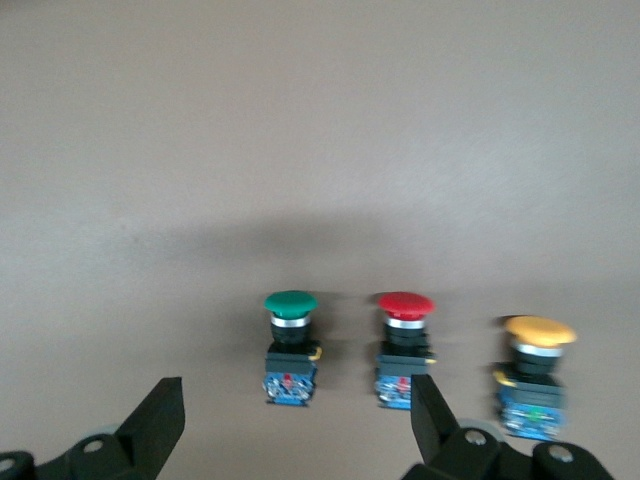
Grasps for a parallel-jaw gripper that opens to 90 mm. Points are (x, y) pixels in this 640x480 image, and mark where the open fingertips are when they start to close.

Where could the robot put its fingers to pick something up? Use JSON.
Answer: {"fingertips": [[478, 367], [567, 376]]}

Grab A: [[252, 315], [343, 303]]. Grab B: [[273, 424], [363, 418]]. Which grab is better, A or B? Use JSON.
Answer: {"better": "A", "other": "misses"}

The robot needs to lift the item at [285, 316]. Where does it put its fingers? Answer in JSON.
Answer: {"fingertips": [[259, 339], [336, 346]]}

